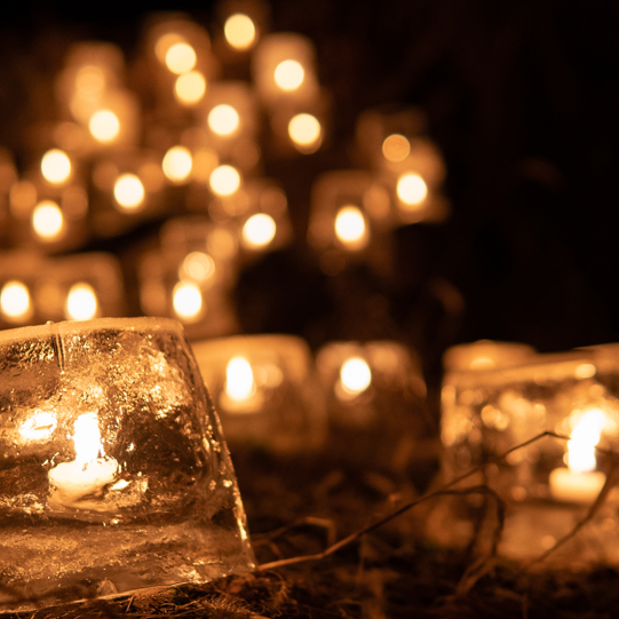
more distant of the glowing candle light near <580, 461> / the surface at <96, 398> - The glowing candle light near <580, 461>
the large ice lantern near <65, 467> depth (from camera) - 0.63 meters
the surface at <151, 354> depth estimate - 0.66 meters
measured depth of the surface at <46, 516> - 0.62 meters
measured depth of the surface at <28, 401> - 0.63 meters
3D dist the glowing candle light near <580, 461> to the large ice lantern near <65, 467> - 0.50 meters
